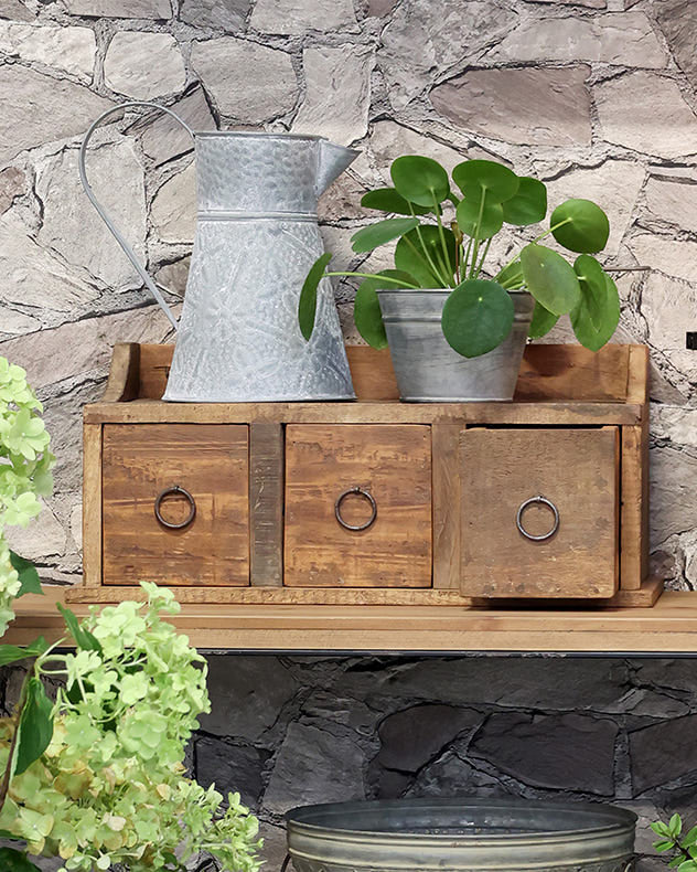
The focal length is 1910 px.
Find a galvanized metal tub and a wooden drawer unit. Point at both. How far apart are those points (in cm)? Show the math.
Galvanized metal tub: at (441, 360), depth ≈ 190.4 cm
Wooden drawer unit: at (389, 467), depth ≈ 189.8 cm
Gap in the image plane ≈ 11.8 cm
Depth gap = 190.4 - 189.8 = 0.6 cm
Distance = sqrt(gap in the image plane^2 + depth gap^2) = sqrt(11.8^2 + 0.6^2) = 11.8 cm
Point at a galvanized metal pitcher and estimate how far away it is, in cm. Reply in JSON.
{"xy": [252, 270], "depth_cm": 195.9}
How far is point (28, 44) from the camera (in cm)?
217.0
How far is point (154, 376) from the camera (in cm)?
212.5
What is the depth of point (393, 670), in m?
2.152
